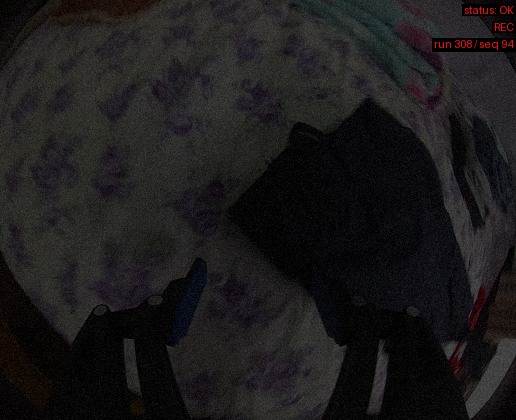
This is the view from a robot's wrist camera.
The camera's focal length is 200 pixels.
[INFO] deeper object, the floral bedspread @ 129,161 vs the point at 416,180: point at 416,180
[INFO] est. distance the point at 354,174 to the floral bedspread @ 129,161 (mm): 186
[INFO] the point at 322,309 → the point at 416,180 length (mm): 202
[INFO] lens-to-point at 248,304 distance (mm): 149
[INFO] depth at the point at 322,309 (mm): 87
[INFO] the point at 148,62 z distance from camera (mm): 135
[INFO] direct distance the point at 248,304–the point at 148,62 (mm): 248
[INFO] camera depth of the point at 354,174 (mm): 156
